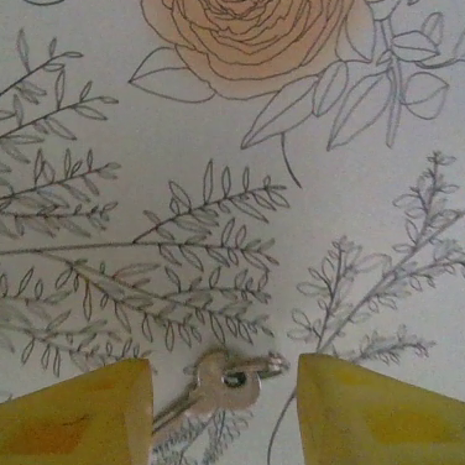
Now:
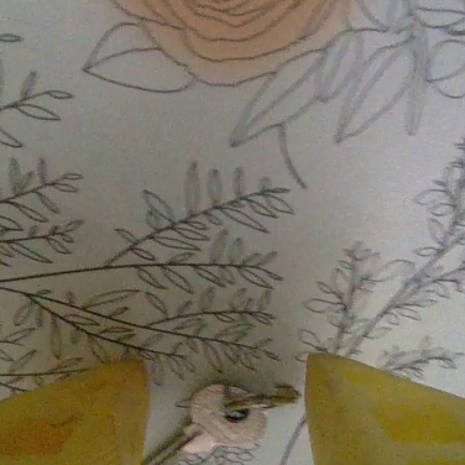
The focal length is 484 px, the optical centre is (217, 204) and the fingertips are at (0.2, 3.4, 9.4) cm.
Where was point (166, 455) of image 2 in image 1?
[172, 416]
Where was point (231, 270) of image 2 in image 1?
[237, 252]
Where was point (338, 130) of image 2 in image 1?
[329, 140]
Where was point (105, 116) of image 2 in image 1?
[142, 119]
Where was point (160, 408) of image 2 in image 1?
[170, 372]
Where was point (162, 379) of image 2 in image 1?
[173, 345]
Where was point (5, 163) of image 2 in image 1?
[61, 152]
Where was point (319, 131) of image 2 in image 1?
[314, 140]
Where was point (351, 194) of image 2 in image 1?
[339, 194]
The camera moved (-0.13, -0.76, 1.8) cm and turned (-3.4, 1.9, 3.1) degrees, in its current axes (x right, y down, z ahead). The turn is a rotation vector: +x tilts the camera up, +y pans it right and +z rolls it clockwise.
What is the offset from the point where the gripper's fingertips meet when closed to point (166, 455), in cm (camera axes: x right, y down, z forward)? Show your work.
Same point in image 1: (172, 416)
Lens distortion: small
With the camera's turn undone = (172, 416) rotated by (3.4, -1.9, -3.1) degrees = (168, 386)
Shift in y = 386 − 455 = -69 px
Pixels from centre = 386 − 204 = 182 px
Depth = (focal length × move down − pixels from centre × move ahead) ÷ shift = (484 × (-0.76) − 182 × 1.8) ÷ (-69) = (-367.84 − 327.6) ÷ (-69) = -695.44 ÷ (-69) = 10.1 cm
Right of the camera = (x − centre x) × depth ÷ focal length = (166 − 217) × 10.1 ÷ 484 = -1.1 cm
Down from the camera = (y − centre y) × depth ÷ focal length = (455 − 204) × 10.1 ÷ 484 = 5.2 cm
From the fingertips = (right, down, depth) − fingertips = (-1.1, 5.2, 10.1) − (0.2, 3.4, 9.4) = (-1.3, 1.8, 0.7) cm
Between the fingers? no
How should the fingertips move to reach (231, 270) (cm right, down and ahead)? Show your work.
Same point in image 1: (237, 252)
Lens distortion: small
With the camera's turn undone = (237, 252) rotated by (3.4, -1.9, -3.1) degrees = (223, 222)
Shift in y = 222 − 270 = -48 px
Pixels from centre = 222 − 204 = 18 px
Depth = (focal length × move down − pixels from centre × move ahead) ÷ shift = (484 × (-0.76) − 18 × 1.8) ÷ (-48) = (-367.84 − 32.4) ÷ (-48) = -400.24 ÷ (-48) = 8.3 cm
Right of the camera = (x − centre x) × depth ÷ focal length = (231 − 217) × 8.3 ÷ 484 = 0.2 cm
Down from the camera = (y − centre y) × depth ÷ focal length = (270 − 204) × 8.3 ÷ 484 = 1.1 cm
From the fingertips = (right, down, depth) − fingertips = (0.2, 1.1, 8.3) − (0.2, 3.4, 9.4) = (0.0, -2.3, -1.1) cm
Between the fingers? no
